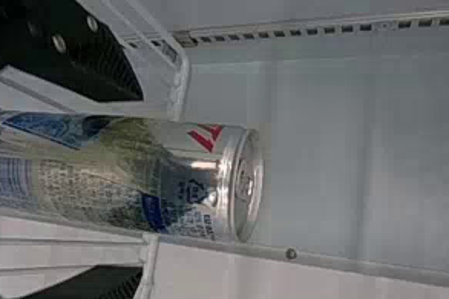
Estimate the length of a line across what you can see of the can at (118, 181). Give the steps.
Actual size ≈ 4.7 cm
Opposite edges: (114, 226), (124, 117)
Size in pixels = √((124 - 114)² + (226 - 117)²) = 109 px
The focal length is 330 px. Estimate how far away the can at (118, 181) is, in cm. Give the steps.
Depth = focal length · actual size / size in pixels = 330 · 4.7 / 109 = 14.2 cm
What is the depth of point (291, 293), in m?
0.264
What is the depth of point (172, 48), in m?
0.316
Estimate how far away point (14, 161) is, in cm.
14.4
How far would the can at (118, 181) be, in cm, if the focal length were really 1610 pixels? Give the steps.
Depth = focal length · actual size / size in pixels = 1610 · 4.7 / 109 = 69.4 cm
